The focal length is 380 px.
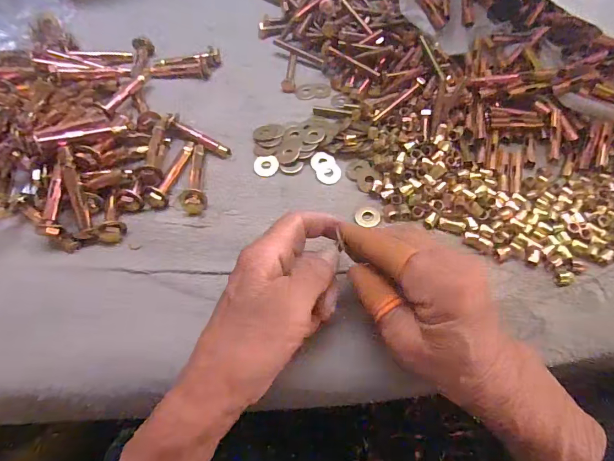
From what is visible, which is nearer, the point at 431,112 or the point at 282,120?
the point at 431,112

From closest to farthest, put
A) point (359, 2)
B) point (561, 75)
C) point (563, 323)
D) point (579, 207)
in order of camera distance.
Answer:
point (563, 323)
point (579, 207)
point (561, 75)
point (359, 2)

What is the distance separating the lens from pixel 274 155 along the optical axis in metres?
0.34

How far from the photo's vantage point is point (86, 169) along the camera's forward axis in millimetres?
301

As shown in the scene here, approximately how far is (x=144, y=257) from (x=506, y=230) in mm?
272

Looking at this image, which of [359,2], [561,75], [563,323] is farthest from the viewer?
[359,2]

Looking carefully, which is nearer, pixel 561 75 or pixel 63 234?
pixel 63 234

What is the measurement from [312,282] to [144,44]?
1.098ft

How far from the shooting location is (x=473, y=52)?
0.37 m

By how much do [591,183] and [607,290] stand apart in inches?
3.59

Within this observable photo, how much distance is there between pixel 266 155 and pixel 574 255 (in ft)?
0.85

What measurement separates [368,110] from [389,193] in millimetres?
88

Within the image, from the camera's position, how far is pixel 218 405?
7.77 inches

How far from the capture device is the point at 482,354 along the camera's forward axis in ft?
0.66

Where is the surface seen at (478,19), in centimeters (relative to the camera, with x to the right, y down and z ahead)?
(18.0, -22.1, 38.0)

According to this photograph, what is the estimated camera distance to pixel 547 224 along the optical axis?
0.29m

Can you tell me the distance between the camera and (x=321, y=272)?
22.3 cm

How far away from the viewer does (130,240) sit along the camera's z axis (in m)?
0.30

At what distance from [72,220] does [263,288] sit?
17.7 cm

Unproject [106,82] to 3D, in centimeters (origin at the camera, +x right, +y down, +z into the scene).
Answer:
(-18.3, -13.7, 36.6)

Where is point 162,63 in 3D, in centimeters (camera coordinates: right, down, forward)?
(-14.3, -16.7, 39.0)

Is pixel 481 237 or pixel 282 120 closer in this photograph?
pixel 481 237

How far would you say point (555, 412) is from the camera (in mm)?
205
